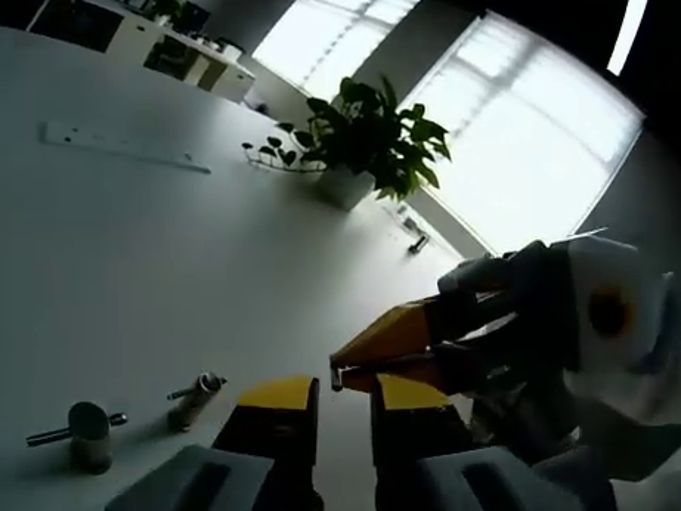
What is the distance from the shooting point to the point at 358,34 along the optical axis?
2.755m

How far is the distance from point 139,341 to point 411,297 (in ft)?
1.833

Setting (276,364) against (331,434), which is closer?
(331,434)

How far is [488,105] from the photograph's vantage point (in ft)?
6.960

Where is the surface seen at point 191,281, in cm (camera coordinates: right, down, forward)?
(-14.6, 2.7, 28.2)

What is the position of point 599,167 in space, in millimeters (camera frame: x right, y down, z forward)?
(1978, -639, 1700)

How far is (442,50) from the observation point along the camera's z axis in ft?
7.299

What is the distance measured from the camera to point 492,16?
1.994 metres

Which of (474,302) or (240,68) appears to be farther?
(240,68)

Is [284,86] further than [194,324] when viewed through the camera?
Yes

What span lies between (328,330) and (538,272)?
0.273m

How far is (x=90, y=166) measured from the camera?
10.86 inches

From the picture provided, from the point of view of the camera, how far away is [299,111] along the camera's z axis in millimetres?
3096

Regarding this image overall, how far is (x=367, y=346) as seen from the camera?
0.135 m

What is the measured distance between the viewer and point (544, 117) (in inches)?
74.72

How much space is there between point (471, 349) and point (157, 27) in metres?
3.011

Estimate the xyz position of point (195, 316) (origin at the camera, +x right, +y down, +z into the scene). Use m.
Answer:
(-0.129, 0.056, 0.254)

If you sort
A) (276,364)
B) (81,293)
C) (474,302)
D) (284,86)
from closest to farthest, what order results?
1. (474,302)
2. (81,293)
3. (276,364)
4. (284,86)

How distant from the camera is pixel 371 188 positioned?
2.669ft

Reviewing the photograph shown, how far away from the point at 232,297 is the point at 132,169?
0.229m

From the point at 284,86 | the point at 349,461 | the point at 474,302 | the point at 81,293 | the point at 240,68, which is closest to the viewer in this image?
the point at 474,302

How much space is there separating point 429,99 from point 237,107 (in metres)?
1.949

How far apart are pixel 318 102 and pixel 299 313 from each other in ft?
2.013
